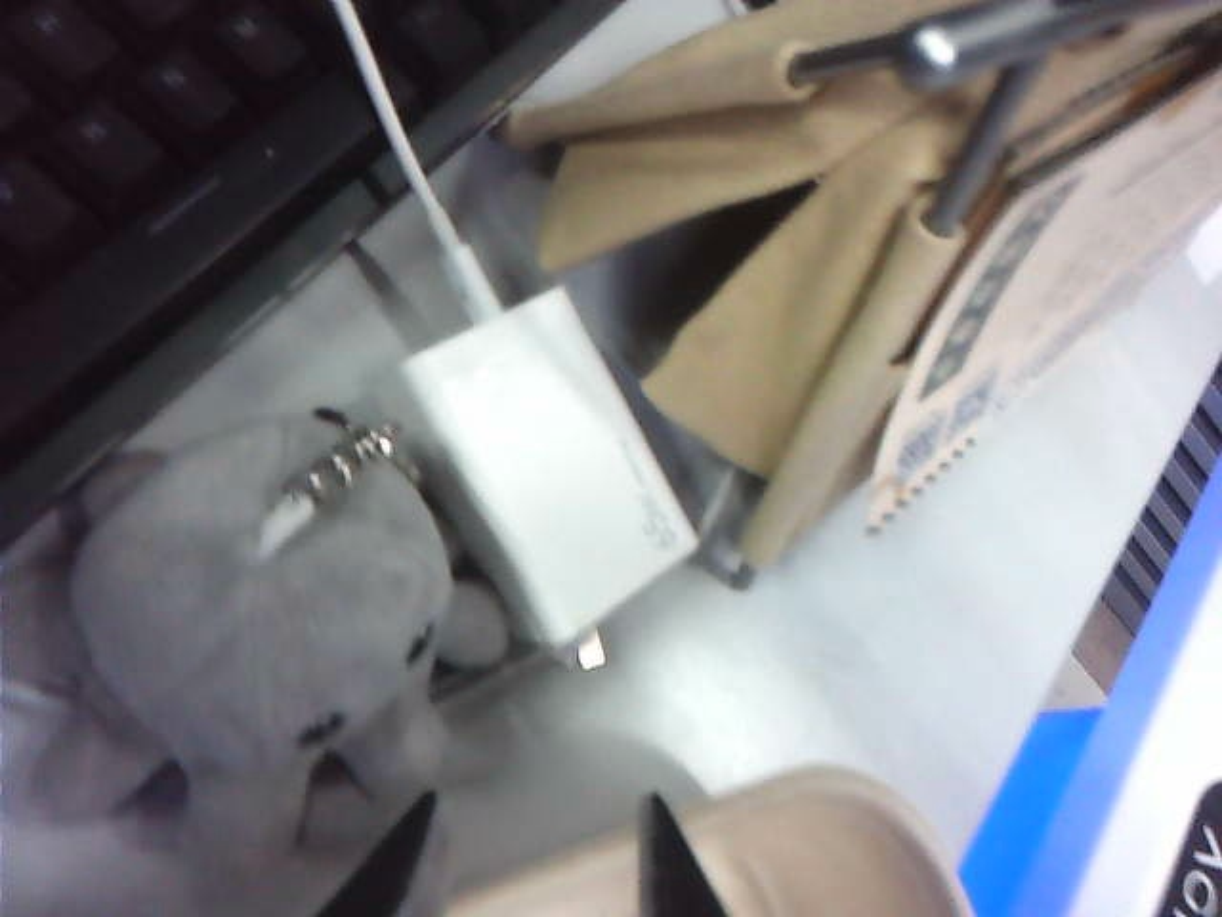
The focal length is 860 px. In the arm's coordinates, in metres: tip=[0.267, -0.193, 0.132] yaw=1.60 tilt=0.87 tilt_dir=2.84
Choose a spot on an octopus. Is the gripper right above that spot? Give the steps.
Octopus: pixel (251, 612)
Spot straight below the gripper: (426, 773)
Error right in the picture ≈ -0.033 m
Error up in the picture ≈ 0.024 m
Picture right, in the arm's axes = (cos(yaw), sin(yaw)) = (cos(1.60), sin(1.60)) = (-0.029, 1.000)
Picture up, in the arm's axes = (-sin(yaw), cos(yaw)) = (-1.000, -0.029)
Move = error right · picture right + error up · picture up = -0.033 · (-0.029, 1.000) + 0.024 · (-1.000, -0.029) = (-0.023, -0.034) m
Target = tip + move = (0.267, -0.193) + (-0.023, -0.034) = (0.244, -0.227) m
Distance to move = √((-0.023)² + (-0.034)²) = 0.041 m
Lined up (within 0.02 m)? 0.041 ≥ 0.02, so no
